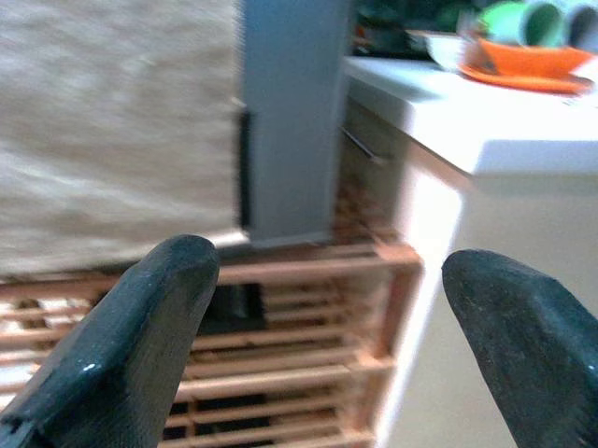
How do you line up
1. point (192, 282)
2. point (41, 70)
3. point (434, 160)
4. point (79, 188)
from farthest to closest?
point (434, 160) > point (79, 188) > point (41, 70) > point (192, 282)

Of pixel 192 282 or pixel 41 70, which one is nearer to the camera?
pixel 192 282

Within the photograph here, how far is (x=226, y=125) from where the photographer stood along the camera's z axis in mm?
324

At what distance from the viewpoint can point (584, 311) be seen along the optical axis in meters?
0.067

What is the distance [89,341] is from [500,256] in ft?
0.291

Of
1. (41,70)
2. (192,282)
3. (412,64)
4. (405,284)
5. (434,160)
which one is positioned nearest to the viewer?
(192,282)

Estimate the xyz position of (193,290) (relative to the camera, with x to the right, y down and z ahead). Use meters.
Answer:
(-0.024, 0.015, 0.085)

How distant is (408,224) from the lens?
17.55 inches

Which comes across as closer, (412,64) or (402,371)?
(402,371)

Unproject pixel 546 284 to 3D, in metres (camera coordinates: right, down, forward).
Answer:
(0.048, 0.012, 0.072)

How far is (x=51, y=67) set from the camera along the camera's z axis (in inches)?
10.59

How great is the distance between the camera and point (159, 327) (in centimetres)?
6.8

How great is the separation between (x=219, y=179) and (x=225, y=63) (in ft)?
0.330

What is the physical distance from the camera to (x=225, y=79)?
305mm

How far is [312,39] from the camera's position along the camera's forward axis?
0.311 metres

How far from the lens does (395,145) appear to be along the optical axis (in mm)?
456

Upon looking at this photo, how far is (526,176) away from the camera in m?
0.362

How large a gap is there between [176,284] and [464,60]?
73.2cm

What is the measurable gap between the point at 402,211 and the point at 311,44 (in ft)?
0.749

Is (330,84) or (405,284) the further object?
(405,284)

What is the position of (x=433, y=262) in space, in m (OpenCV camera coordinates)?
(0.145, 0.042, 0.408)

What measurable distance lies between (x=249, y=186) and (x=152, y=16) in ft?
0.514
